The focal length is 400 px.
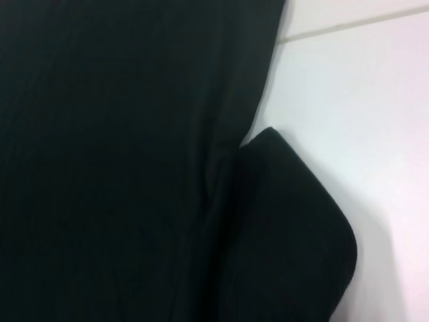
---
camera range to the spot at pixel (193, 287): 245 mm.
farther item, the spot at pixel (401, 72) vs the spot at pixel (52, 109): The spot at pixel (52, 109).
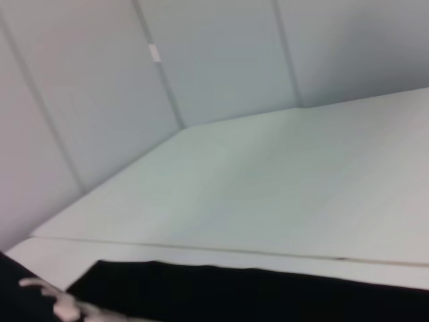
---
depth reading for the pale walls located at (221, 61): 1119 mm.
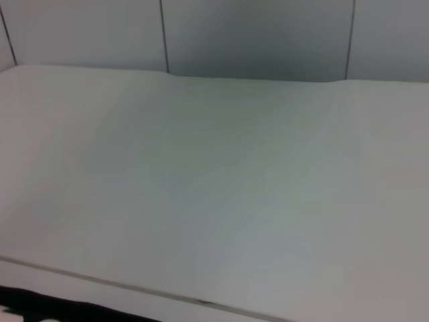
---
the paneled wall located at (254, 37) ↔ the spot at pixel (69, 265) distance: 621 mm.
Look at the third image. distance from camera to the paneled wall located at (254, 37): 851 mm.
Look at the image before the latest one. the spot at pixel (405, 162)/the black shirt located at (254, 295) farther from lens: The spot at pixel (405, 162).
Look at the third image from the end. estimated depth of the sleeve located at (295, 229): 239 mm.
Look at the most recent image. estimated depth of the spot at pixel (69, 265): 394 mm.
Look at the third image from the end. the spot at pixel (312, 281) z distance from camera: 220 mm.
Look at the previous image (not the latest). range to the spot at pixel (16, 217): 922 mm.
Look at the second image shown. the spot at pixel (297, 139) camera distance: 862 mm.
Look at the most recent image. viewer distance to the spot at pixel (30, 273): 389 mm.
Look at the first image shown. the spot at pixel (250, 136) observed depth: 289 mm.
